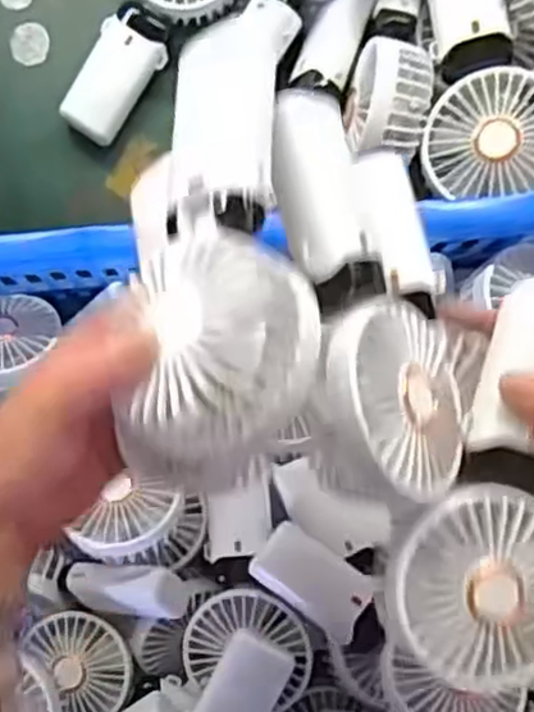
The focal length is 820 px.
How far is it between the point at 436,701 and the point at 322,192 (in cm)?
31.5

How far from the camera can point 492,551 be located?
0.375m

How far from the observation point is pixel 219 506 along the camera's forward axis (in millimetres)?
570

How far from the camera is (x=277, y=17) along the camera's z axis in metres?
0.599

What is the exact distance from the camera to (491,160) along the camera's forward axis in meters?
0.566

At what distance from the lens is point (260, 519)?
0.570m

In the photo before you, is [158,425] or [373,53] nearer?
[158,425]

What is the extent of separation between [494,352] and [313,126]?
13.4 cm

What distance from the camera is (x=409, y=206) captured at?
0.463 m

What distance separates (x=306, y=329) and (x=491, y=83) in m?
0.324

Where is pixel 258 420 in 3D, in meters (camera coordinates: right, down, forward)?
(-0.005, 0.026, 0.314)

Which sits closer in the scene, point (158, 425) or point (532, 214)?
point (158, 425)

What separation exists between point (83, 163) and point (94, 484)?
348 mm

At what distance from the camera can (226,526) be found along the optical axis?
0.566 meters

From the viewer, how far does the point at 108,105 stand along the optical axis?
61.1cm

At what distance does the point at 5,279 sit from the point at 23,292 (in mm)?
18

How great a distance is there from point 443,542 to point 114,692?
30.8 cm

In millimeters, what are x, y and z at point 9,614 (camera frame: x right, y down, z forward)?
(-115, 116, 344)

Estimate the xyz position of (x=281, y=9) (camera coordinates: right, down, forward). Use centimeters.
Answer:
(0.4, -23.0, 60.1)

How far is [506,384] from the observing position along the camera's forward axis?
388 millimetres
